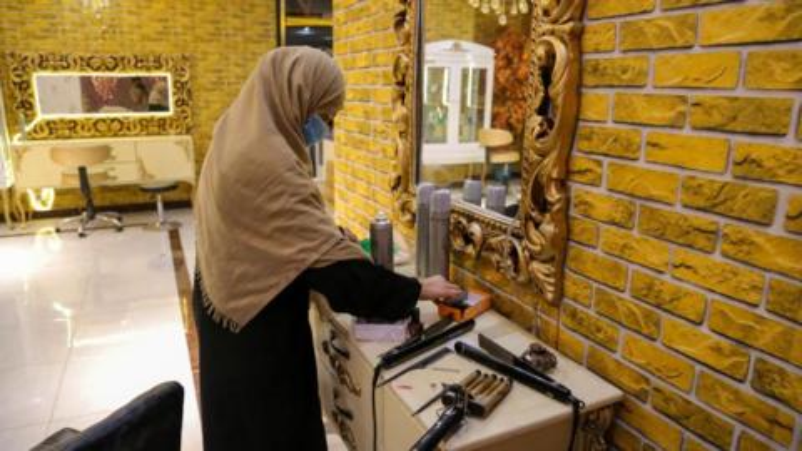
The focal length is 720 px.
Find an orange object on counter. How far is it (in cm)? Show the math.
Position in the image: (465, 306)
Endpoints: (438, 314), (490, 298)
Size in the image = √((490 - 438)² + (314 - 298)²) = 54 px
Actual size ≈ 15.7 cm
Distance from the camera = focal length × actual size / size in the image = 720 × 15.7 / 54 = 209.3 cm
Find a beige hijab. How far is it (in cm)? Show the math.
Position in the image: (266, 187)
Endpoints: (239, 328), (296, 47)
Size in the image = √((296 - 239)² + (328 - 47)²) = 287 px
Actual size ≈ 73.1 cm
Distance from the camera = focal length × actual size / size in the image = 720 × 73.1 / 287 = 183.4 cm
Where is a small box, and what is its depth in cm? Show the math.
Position in the image: (381, 329)
Endpoints: (351, 329), (408, 331)
Size in the image = √((408 - 351)² + (331 - 329)²) = 57 px
Actual size ≈ 15.5 cm
Distance from the camera = focal length × actual size / size in the image = 720 × 15.5 / 57 = 195.8 cm
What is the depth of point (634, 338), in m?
1.726
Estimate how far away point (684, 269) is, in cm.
159.6
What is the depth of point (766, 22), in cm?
141.3
